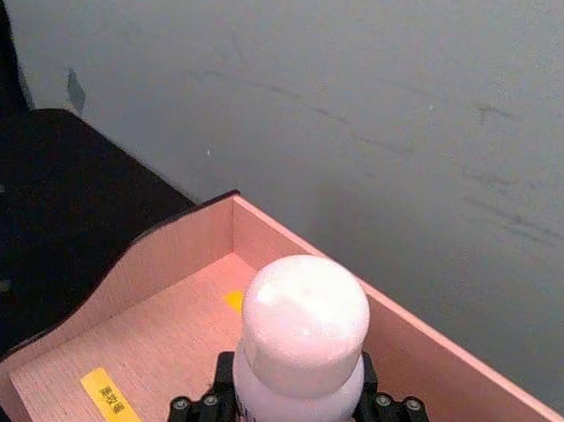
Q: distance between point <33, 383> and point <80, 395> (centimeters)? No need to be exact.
about 3 cm
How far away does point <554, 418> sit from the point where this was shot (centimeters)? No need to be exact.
about 19 cm
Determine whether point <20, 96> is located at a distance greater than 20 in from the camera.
yes
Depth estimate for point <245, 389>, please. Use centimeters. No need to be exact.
about 13 cm
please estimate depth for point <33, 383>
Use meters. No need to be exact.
about 0.24 m
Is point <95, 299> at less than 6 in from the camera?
no
